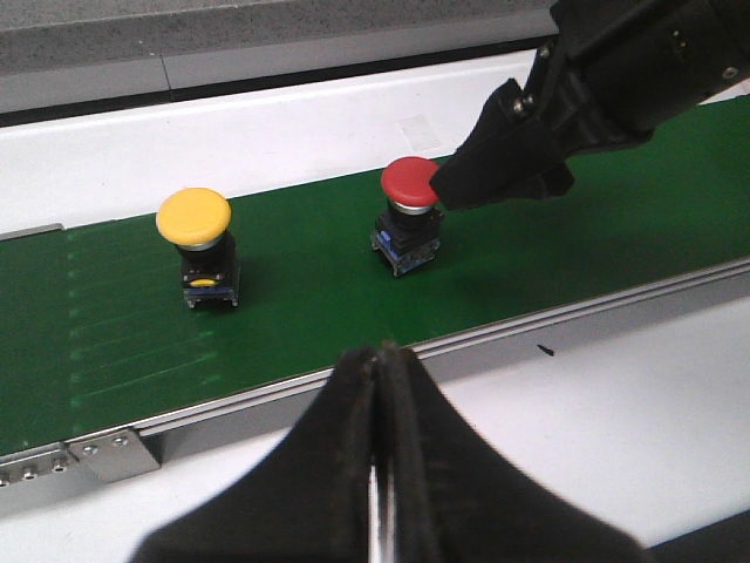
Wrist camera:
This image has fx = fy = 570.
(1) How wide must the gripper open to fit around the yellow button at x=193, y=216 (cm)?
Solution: 3.6 centimeters.
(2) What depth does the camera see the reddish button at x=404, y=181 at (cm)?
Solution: 32.3 centimeters.
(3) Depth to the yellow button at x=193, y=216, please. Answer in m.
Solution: 0.293 meters.
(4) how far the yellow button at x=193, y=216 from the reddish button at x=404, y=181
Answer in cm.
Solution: 11.5 centimeters.
